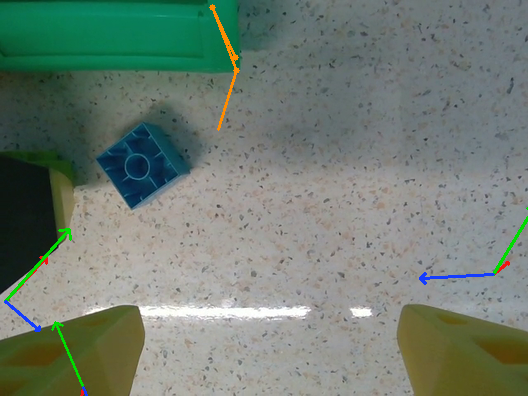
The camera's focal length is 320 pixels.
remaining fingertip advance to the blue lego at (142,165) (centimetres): 9
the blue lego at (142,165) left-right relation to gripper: left
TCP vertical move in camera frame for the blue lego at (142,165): up
